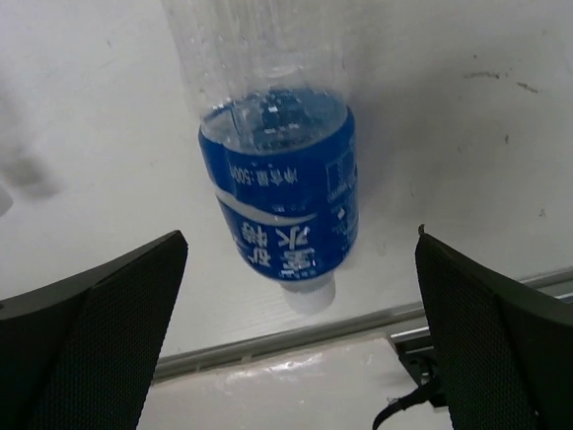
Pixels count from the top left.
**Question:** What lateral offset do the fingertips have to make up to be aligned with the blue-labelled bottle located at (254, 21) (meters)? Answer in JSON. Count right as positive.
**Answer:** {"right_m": -0.021}

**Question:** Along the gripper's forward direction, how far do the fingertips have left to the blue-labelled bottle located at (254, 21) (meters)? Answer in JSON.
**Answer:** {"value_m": 0.082}

